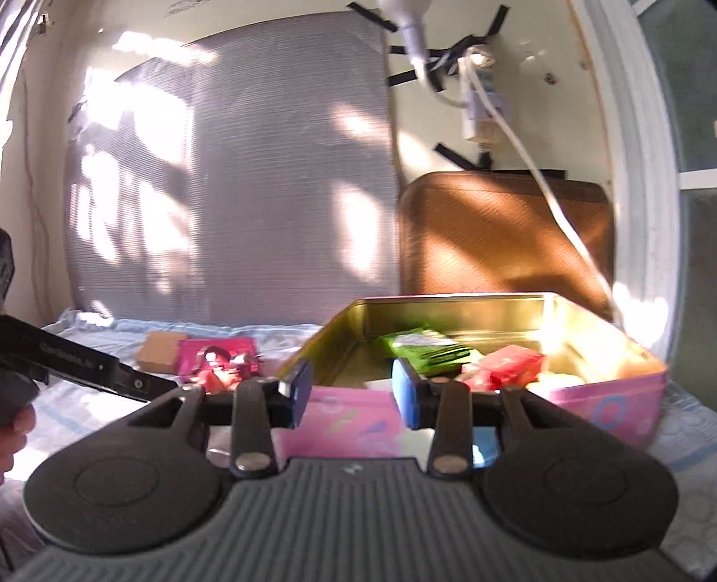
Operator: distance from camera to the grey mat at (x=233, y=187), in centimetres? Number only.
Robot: 51.9
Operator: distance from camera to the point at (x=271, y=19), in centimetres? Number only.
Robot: 45.3
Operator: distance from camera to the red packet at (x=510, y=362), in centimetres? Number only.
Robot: 32.3
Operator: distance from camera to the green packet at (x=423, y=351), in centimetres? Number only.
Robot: 38.2
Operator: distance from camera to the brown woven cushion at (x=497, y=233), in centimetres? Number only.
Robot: 45.0
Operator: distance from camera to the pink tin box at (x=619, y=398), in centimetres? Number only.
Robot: 15.9
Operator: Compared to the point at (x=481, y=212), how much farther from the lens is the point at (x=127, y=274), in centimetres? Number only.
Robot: 13.8
